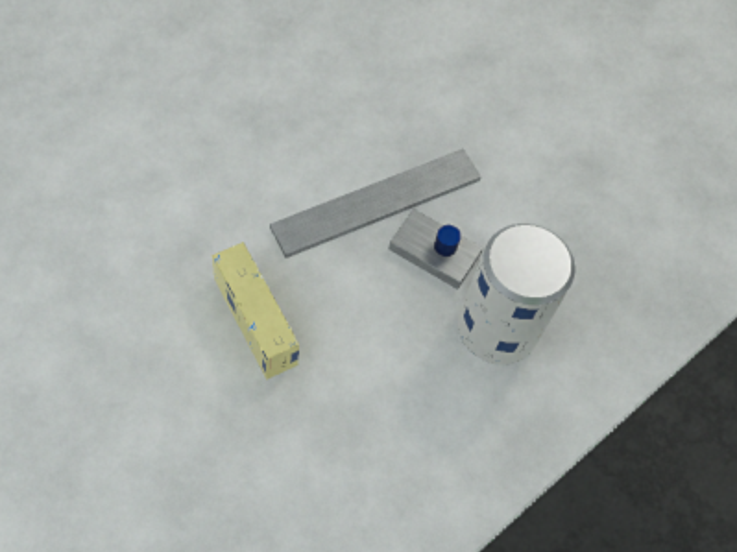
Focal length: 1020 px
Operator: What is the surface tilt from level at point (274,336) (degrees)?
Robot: 0°
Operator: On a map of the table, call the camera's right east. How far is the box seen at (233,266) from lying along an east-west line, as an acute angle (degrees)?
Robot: 61°
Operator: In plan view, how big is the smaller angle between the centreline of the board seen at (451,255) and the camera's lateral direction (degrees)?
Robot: 32°
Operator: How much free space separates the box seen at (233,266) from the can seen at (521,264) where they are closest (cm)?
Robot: 13 cm
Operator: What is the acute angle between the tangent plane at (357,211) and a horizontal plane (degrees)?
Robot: 0°
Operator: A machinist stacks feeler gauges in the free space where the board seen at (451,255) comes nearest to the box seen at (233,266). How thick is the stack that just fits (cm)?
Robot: 12 cm
